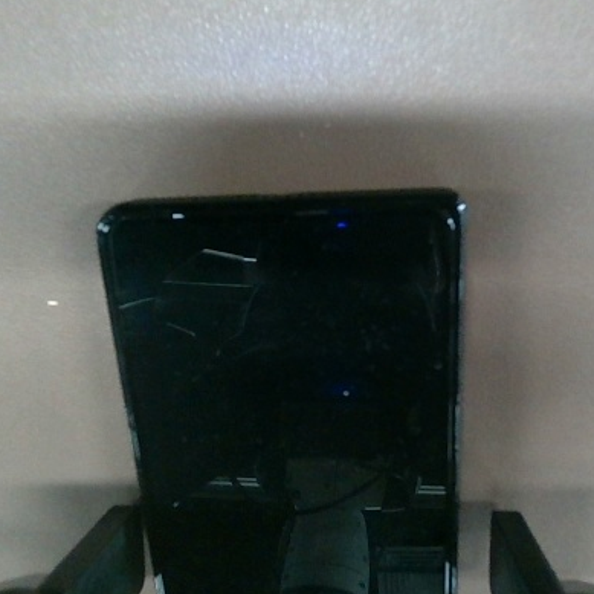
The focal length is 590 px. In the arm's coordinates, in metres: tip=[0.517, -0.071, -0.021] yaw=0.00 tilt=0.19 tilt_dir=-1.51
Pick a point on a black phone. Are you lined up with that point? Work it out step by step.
Black phone: pixel (289, 445)
Spot straight below the gripper: (322, 524)
Gap right in the image ~ -0.004 m
Gap up in the image ~ 0.041 m
Image right, in the arm's axes = (cos(yaw), sin(yaw)) = (cos(0.00), sin(0.00)) = (1.000, 0.000)
Image up, in the arm's axes = (-sin(yaw), cos(yaw)) = (0.000, 1.000)
Move = gap right * image right + gap up * image up = -0.004 * (1.000, 0.000) + 0.041 * (0.000, 1.000) = (-0.004, 0.041) m
New position = tip + move = (0.517, -0.071) + (-0.004, 0.041) = (0.513, -0.030) m
Distance to move = sqrt((-0.004)**2 + 0.041**2) = 0.041 m
Lined up (within 0.02 m)? 0.041 >= 0.02, so no
